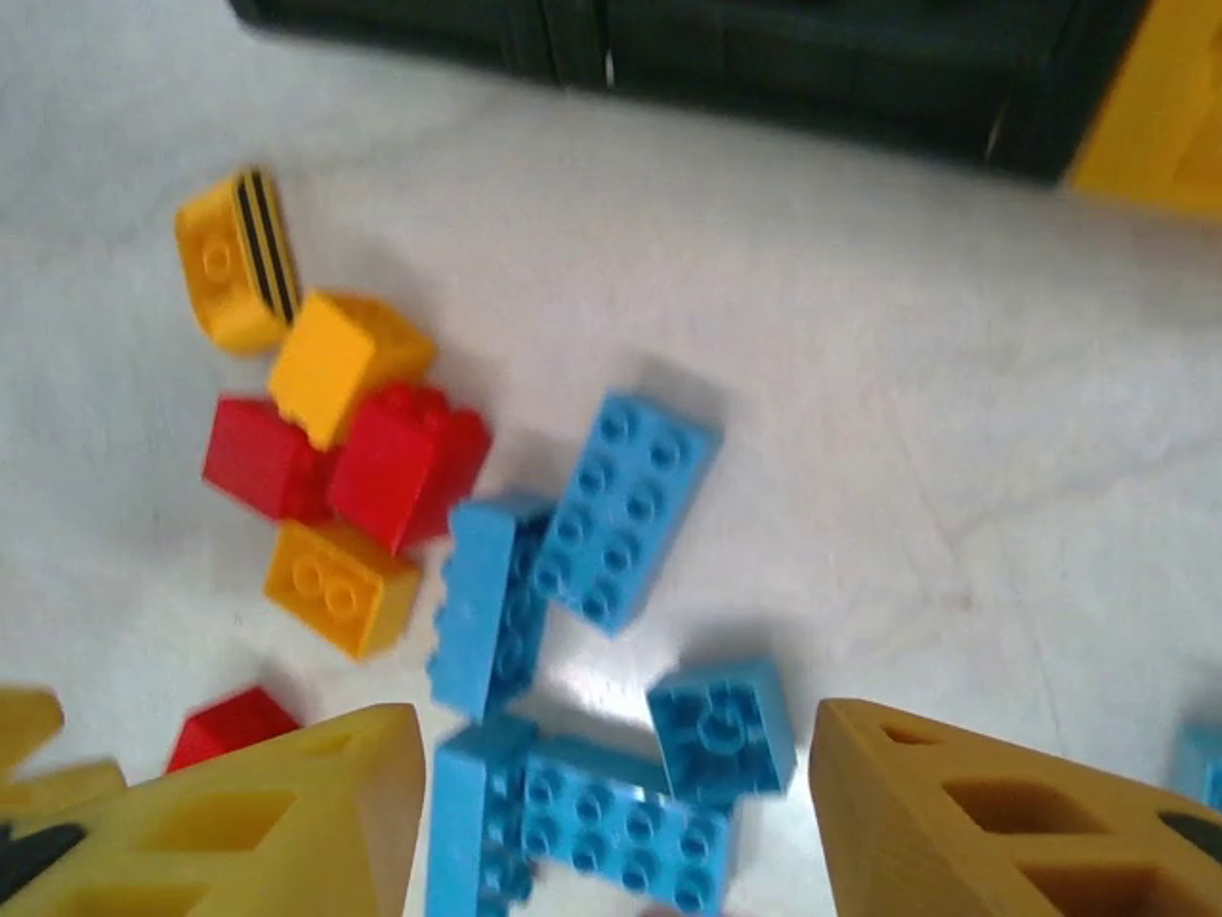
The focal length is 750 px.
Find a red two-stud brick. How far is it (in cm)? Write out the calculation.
Position in the image: (413, 457)
Edges: (367, 534), (444, 395)
Span in the image = sqrt((444 - 367)^2 + (534 - 395)^2) = 159 px
True span: about 5.0 cm
Depth = focal length * true span / span in the image = 750 * 5.0 / 159 = 23.6 cm
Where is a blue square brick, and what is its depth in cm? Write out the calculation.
Position in the image: (722, 726)
Edges: (661, 745), (788, 718)
Span in the image = sqrt((788 - 661)^2 + (745 - 718)^2) = 130 px
True span: about 3.6 cm
Depth = focal length * true span / span in the image = 750 * 3.6 / 130 = 20.8 cm
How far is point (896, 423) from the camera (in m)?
0.196
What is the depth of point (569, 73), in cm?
19.0
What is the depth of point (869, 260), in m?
0.195
